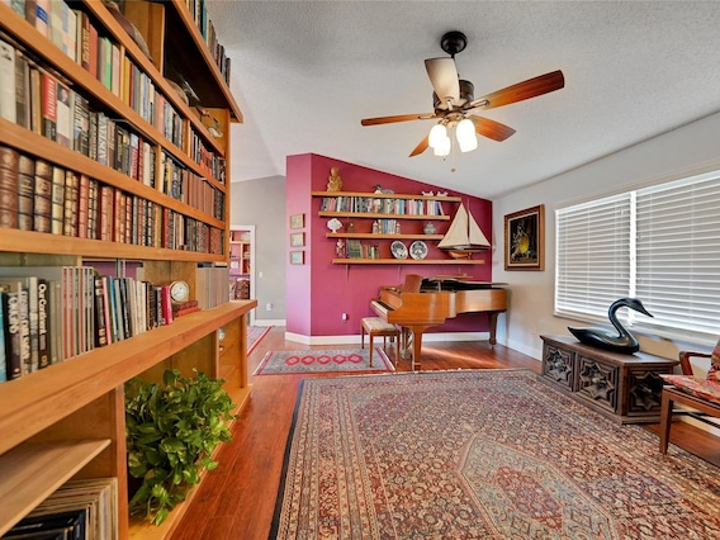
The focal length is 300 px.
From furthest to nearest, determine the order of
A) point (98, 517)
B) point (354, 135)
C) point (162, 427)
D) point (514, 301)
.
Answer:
point (514, 301), point (354, 135), point (162, 427), point (98, 517)

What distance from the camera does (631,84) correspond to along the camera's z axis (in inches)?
75.7

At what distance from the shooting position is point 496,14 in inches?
64.4

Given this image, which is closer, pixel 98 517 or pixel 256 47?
pixel 98 517

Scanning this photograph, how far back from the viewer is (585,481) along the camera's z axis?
157 cm

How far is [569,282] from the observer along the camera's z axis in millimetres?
3337

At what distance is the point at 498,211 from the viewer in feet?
15.0

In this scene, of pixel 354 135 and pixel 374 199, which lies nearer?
pixel 354 135

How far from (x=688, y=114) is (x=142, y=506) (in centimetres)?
394

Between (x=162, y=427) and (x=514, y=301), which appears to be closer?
(x=162, y=427)

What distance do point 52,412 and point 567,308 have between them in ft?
13.3

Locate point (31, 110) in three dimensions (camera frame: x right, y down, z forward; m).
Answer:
(-0.84, -0.41, 0.77)

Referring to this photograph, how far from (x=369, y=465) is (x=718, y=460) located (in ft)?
6.69

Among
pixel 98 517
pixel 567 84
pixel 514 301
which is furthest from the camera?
pixel 514 301

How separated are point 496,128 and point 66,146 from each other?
87.0 inches

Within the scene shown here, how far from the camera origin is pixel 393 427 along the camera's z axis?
6.80ft

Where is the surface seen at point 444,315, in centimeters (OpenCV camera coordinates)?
(91, 49, 322)

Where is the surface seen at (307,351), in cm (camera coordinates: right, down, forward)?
(-70, 108, 396)

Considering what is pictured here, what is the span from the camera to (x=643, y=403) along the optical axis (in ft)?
7.21

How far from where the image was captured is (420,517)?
1.35 meters

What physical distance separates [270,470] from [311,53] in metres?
2.73

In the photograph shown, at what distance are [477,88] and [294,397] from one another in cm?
290

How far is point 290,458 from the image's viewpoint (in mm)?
1759
